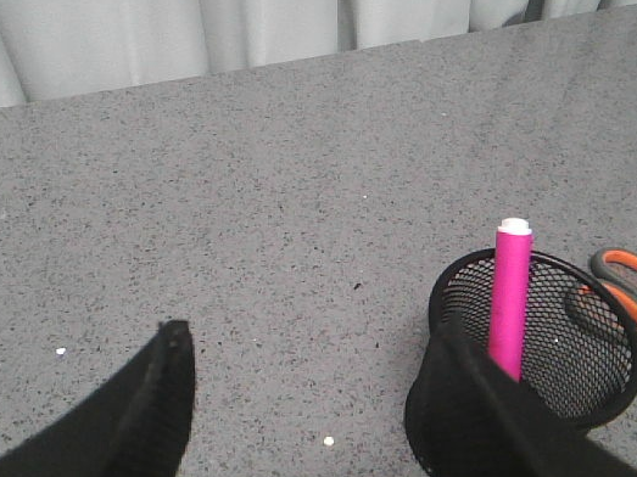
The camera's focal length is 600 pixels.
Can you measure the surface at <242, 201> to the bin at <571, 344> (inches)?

Around 9.4 inches, point to point.

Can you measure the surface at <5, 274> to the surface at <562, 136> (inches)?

Around 17.4 inches, point to point.

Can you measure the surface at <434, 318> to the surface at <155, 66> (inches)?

Around 14.4 inches, point to point.

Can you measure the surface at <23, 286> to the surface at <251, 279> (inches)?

Around 5.5 inches, point to point.

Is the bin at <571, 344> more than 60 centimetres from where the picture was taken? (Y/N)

N

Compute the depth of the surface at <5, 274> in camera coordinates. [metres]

The surface at <5, 274> sits about 0.379 metres away.

